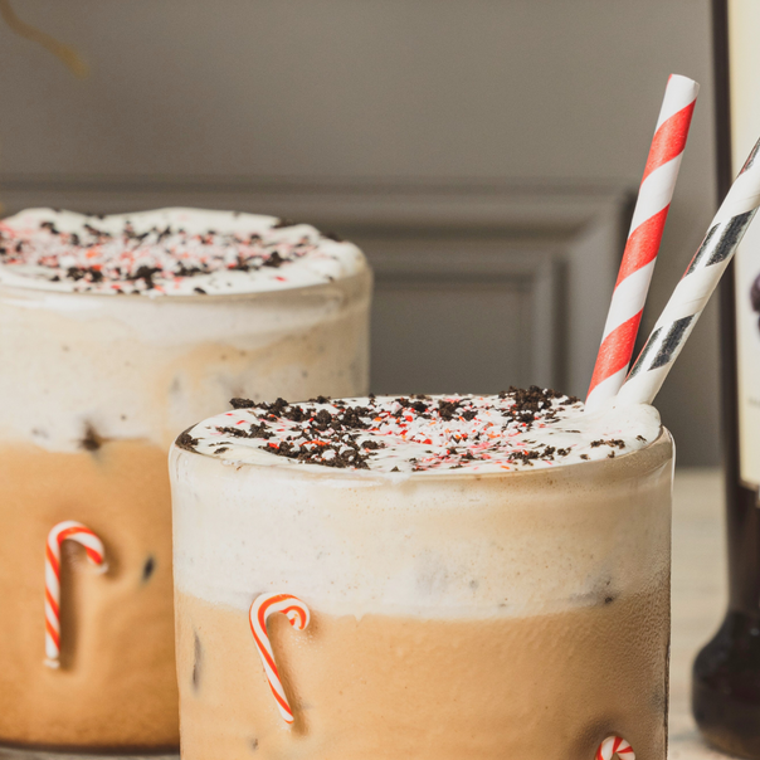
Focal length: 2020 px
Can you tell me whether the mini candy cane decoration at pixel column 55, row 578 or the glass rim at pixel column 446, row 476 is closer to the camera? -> the glass rim
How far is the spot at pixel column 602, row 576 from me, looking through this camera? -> about 13.6 inches
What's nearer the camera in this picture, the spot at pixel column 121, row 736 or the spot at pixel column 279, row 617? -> the spot at pixel column 279, row 617
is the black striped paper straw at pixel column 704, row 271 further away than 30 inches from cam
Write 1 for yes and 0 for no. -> 0
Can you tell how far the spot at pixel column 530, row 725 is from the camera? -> about 13.4 inches
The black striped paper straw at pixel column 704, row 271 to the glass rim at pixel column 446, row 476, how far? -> about 2.8 inches
